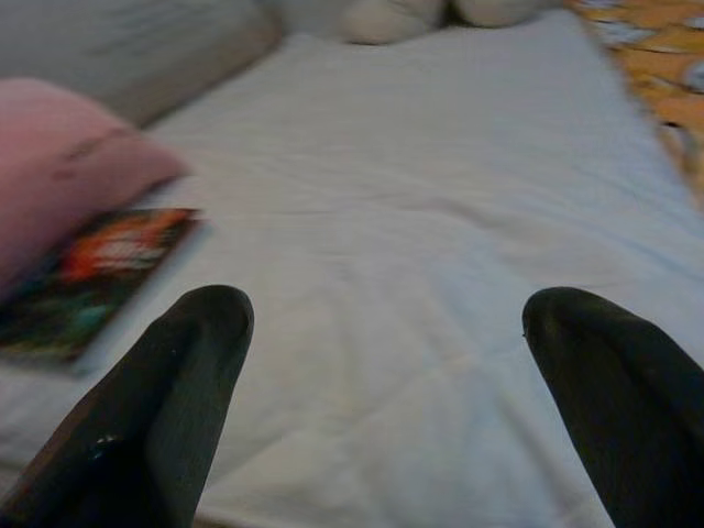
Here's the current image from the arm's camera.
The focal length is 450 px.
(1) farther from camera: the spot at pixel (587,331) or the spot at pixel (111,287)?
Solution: It's the spot at pixel (111,287).
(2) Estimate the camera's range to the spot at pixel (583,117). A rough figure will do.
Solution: Roughly 592 mm from the viewpoint.
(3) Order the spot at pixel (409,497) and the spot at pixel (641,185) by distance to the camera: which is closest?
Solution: The spot at pixel (409,497) is closest.
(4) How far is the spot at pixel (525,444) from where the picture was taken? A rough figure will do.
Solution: Roughly 271 mm.
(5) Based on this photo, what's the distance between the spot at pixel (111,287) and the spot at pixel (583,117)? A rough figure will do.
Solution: Somewhere around 603 mm.
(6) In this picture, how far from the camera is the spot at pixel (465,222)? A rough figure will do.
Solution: Maybe 443 mm.
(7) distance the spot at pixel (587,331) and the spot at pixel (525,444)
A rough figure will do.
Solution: Straight line: 225 mm.
